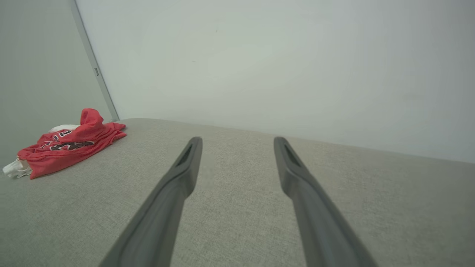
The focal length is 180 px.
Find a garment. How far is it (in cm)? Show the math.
Location: (65, 147)
Edge pixels: (64, 129), (82, 159)
Size in the image = √((82 − 64)² + (159 − 129)²) = 35 px
Real size ≈ 7.8 cm
Depth = focal length × real size / size in the image = 180 × 7.8 / 35 = 40.1 cm
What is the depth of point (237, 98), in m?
0.654
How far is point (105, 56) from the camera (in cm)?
85.8
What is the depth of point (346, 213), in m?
0.223
